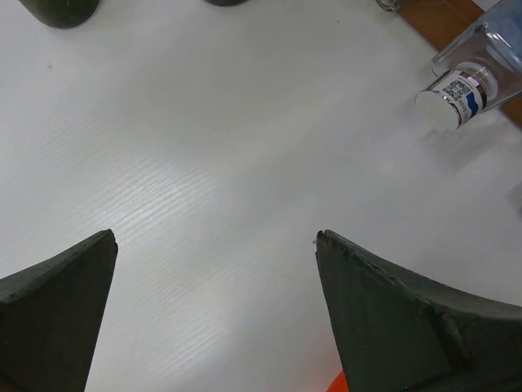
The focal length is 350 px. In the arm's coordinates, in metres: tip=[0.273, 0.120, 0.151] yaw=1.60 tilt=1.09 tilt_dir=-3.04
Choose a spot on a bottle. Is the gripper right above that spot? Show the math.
Bottle: at (504, 57)
Spot straight below the gripper: (238, 251)
Offset right in the image ≈ 0.162 m
Offset up in the image ≈ 0.107 m
Image right, in the arm's axes = (cos(yaw), sin(yaw)) = (cos(1.60), sin(1.60)) = (-0.029, 1.000)
Image up, in the arm's axes = (-sin(yaw), cos(yaw)) = (-1.000, -0.029)
Move = offset right * image right + offset up * image up = 0.162 * (-0.029, 1.000) + 0.107 * (-1.000, -0.029) = (-0.112, 0.159) m
Target = tip + move = (0.273, 0.120) + (-0.112, 0.159) = (0.161, 0.279) m
Distance to move = sqrt((-0.112)^2 + 0.159^2) = 0.194 m
Lined up (within 0.02 m)? 0.194 >= 0.02, so no
